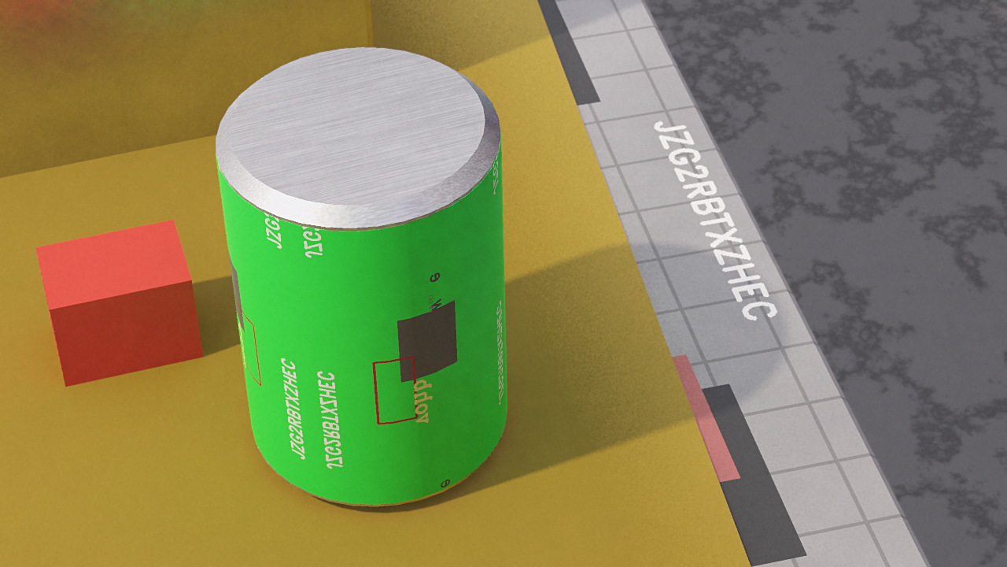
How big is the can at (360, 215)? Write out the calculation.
Real size ~ 12.6 cm
Endpoints: (356, 48), (367, 505)
Apparent size = sqrt((367 - 356)**2 + (505 - 48)**2) = 457 px
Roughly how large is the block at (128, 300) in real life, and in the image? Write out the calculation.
Real size ~ 4.1 cm
Endpoints: (50, 317), (192, 287)
Apparent size = sqrt((192 - 50)**2 + (317 - 287)**2) = 145 px
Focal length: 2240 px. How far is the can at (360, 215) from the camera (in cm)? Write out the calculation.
Depth = focal length * real size / apparent size = 2240 * 12.6 / 457 = 61.8 cm
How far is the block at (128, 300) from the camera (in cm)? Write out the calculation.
Depth = focal length * real size / apparent size = 2240 * 4.1 / 145 = 63.3 cm
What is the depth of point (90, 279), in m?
0.654
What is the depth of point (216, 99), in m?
0.745
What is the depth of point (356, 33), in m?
0.745
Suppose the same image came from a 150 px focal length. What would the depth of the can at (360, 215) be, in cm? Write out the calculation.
Depth = focal length * real size / apparent size = 150 * 12.6 / 457 = 4.1 cm
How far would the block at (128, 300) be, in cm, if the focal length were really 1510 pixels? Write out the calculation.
Depth = focal length * real size / apparent size = 1510 * 4.1 / 145 = 42.7 cm
